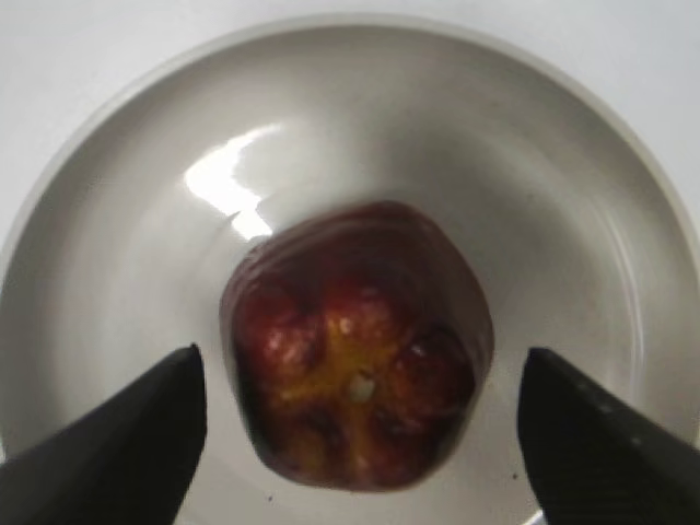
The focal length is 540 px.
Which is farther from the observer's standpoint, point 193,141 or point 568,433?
point 193,141

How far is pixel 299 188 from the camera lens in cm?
16.8

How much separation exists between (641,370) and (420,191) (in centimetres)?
8.8

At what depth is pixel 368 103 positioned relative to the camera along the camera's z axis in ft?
0.52

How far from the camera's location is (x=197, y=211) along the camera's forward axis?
167mm

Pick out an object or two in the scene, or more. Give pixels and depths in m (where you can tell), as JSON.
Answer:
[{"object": "apple", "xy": [360, 406]}, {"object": "plate", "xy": [569, 186], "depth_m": 0.167}]

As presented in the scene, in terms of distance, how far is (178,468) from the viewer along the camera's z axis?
4.09 inches

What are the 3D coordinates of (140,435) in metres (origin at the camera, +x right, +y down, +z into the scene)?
(-0.034, 0.031, 0.087)

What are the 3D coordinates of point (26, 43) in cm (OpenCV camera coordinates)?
(-9.6, -6.0, 16.1)

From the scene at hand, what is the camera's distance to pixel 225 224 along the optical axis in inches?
6.64

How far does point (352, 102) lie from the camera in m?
0.16

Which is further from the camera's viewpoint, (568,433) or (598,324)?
(598,324)

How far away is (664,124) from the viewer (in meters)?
0.17

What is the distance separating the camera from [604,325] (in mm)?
174

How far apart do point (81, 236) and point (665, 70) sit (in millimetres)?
182

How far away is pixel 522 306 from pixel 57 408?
0.474 feet

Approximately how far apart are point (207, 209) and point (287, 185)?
0.03 meters
